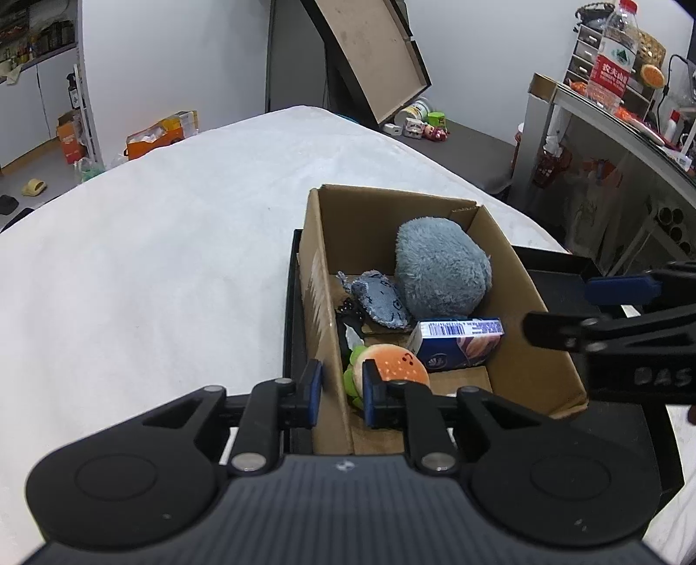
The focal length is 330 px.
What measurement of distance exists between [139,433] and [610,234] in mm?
885

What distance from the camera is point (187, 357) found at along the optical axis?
24.7 centimetres

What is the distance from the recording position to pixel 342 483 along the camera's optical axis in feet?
0.17

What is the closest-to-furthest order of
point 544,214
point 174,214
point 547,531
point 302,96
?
1. point 547,531
2. point 174,214
3. point 544,214
4. point 302,96

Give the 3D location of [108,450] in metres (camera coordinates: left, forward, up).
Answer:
(0.053, 0.052, -0.036)

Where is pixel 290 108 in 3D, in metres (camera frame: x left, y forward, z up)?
(0.120, 0.648, 0.411)

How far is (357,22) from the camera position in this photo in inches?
23.60

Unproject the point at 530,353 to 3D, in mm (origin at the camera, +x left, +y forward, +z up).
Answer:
(-134, 201, -45)

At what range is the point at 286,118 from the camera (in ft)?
1.99

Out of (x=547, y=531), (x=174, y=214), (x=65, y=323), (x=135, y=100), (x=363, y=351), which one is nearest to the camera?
(x=547, y=531)

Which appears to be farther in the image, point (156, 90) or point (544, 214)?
point (156, 90)

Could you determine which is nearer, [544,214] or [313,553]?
[313,553]

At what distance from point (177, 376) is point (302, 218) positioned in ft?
0.77

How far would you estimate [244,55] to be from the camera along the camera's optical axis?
47.93 inches

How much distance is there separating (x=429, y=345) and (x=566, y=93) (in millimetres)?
434

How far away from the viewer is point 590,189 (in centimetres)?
58.3

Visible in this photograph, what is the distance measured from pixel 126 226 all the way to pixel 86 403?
243 mm

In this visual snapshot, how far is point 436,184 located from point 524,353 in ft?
1.14

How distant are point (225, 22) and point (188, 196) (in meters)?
1.29

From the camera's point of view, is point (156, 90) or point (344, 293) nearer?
point (344, 293)

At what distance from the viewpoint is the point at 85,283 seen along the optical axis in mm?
282

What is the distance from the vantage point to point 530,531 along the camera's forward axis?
0.04 m

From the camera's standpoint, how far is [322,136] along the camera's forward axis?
55.6 cm
